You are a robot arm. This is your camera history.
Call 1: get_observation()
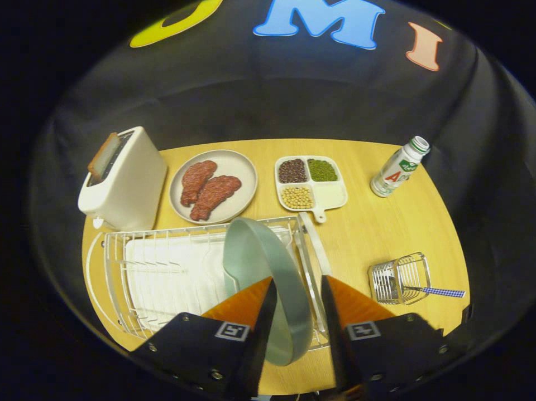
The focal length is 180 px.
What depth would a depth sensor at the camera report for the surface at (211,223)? About 0.330 metres
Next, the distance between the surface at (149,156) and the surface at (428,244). About 0.705 metres
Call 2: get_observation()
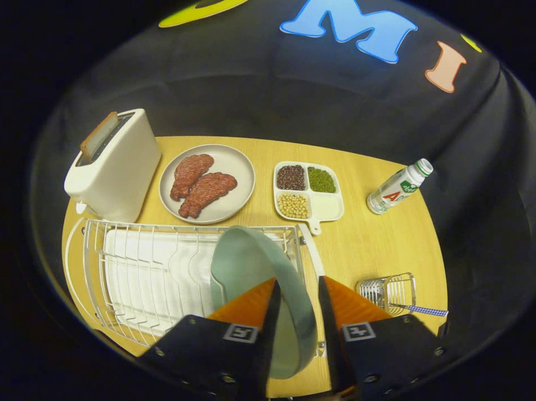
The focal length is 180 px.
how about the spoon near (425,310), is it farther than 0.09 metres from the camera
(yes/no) Yes
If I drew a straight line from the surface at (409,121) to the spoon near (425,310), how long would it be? About 0.674 metres
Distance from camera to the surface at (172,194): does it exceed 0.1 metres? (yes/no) Yes
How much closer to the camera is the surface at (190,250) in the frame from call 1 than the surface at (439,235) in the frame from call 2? 0.294 metres
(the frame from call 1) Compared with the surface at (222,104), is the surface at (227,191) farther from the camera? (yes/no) No
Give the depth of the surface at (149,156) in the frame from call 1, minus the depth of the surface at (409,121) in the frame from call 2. -0.117 metres
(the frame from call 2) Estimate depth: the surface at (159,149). About 0.375 metres
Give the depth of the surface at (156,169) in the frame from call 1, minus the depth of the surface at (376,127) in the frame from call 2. -0.133 metres
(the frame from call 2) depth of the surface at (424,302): About 0.265 metres
